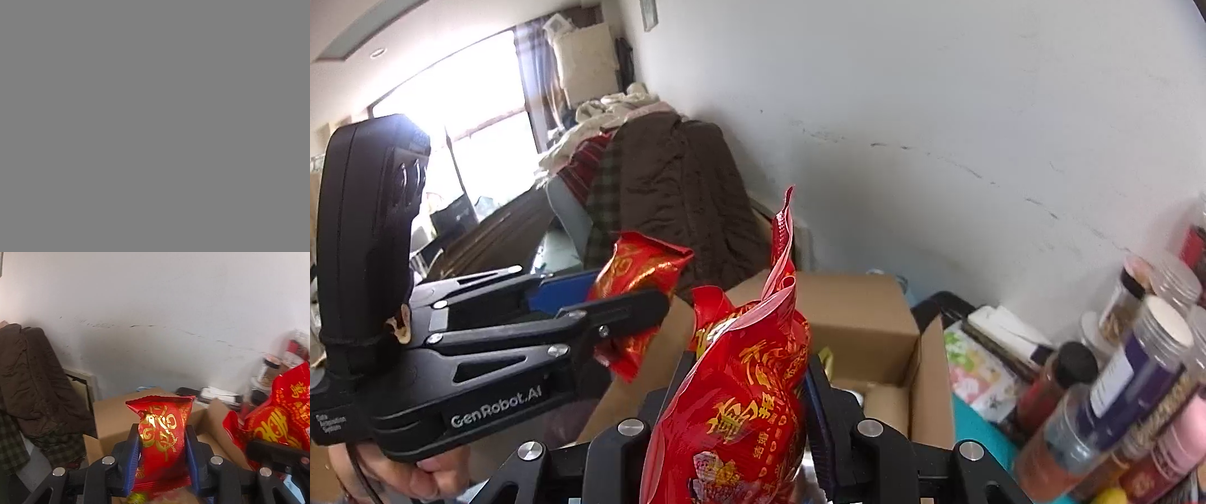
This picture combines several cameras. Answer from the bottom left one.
> How far into the scene is the small red packet near [161, 441], counting from the camera, in m? A rough figure will do. Just the number.
0.10
> Let me know the depth of the point at [200, 448]. I need it in m. A rough figure will do. Just the number.
0.09
> Where along the depth axis is the point at [44, 403], counting from the camera, in m? A rough figure will do. Just the number.
0.56
> Find the distance between the point at [222, 476] and the camera. I need it in m. A rough figure will do. Just the number.
0.06
> What's the distance between the point at [117, 345] and the small red packet near [161, 441], in m? A rough figure will do. Just the number.
0.61
> closer one? the point at [278, 275] / the point at [117, 345]
point at [278, 275]
